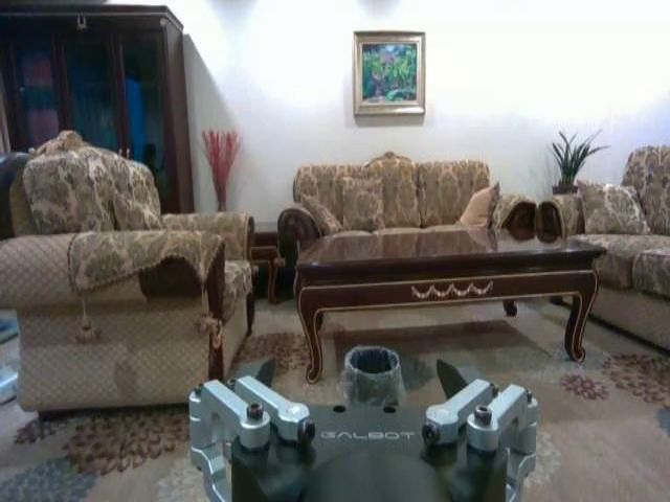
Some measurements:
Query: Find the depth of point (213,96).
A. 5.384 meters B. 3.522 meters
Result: B
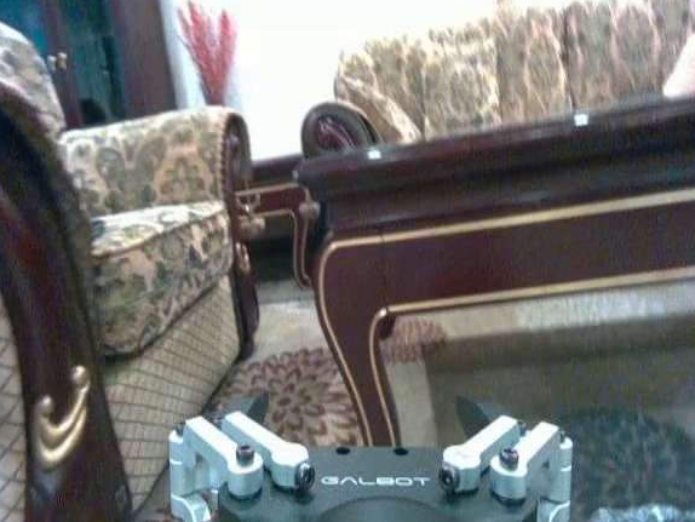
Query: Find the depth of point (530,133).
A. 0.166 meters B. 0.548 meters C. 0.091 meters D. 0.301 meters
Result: B
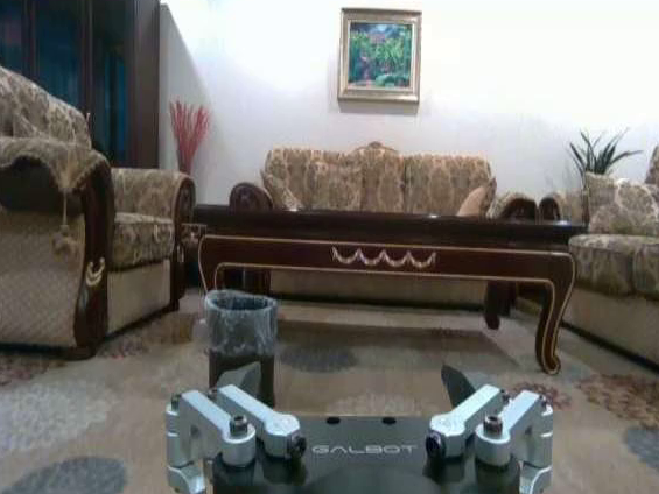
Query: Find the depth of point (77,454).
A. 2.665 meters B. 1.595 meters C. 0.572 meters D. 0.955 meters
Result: D
